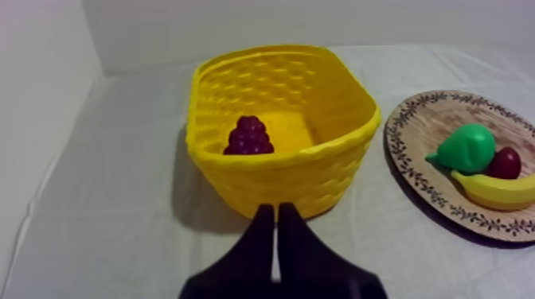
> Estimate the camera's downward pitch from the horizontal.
around 42 degrees
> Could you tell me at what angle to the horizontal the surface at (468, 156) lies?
around 73 degrees
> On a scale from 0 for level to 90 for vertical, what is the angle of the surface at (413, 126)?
around 6 degrees
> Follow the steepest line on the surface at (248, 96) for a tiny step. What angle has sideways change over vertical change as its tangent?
around 8 degrees
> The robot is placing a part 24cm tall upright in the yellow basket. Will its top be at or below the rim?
no
